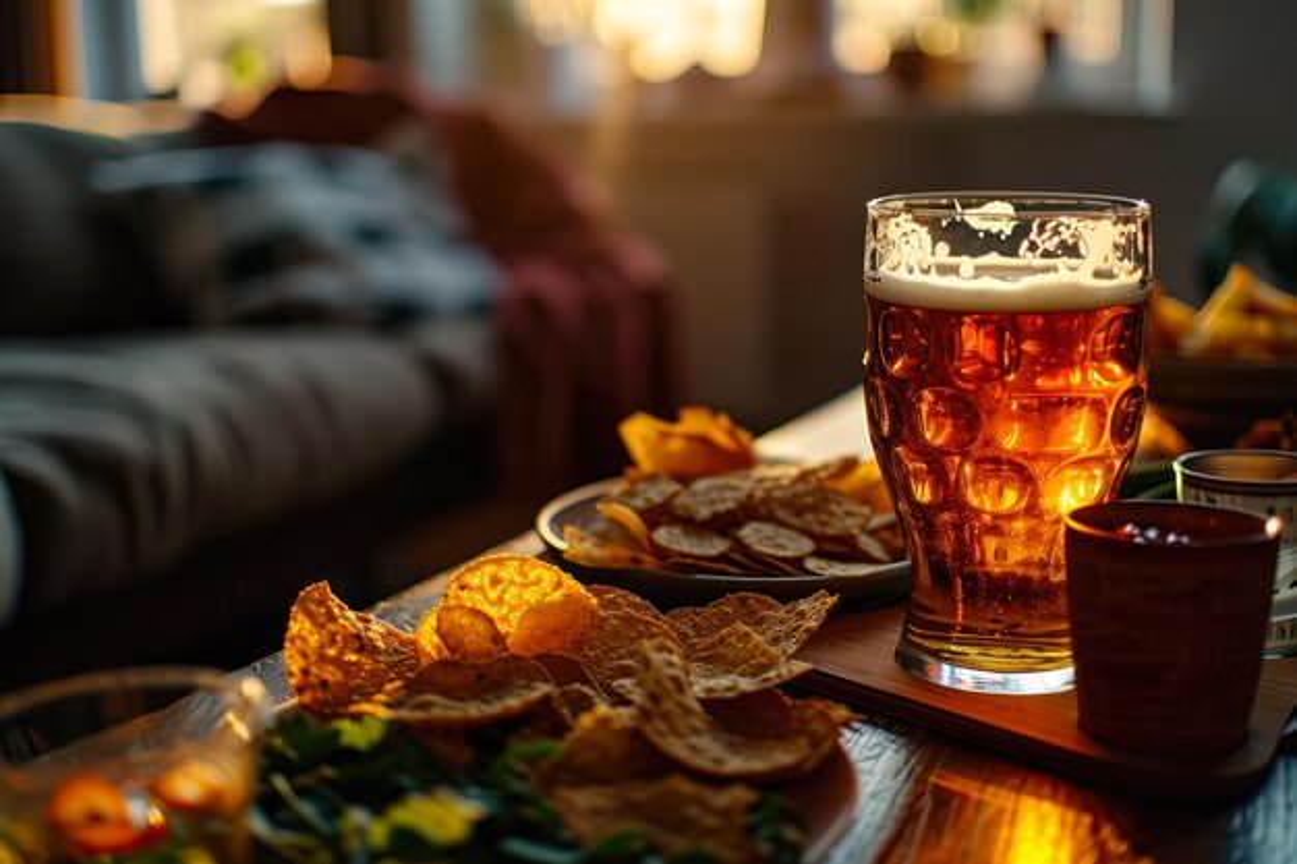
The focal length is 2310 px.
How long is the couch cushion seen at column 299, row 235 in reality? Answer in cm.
about 45.2 cm
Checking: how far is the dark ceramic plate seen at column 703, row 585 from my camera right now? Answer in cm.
about 102.8 cm
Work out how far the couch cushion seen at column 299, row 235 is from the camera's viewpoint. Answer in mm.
about 2545 mm
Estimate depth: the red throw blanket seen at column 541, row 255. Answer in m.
about 2.868 m
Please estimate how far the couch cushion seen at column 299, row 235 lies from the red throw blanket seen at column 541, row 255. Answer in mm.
about 409 mm
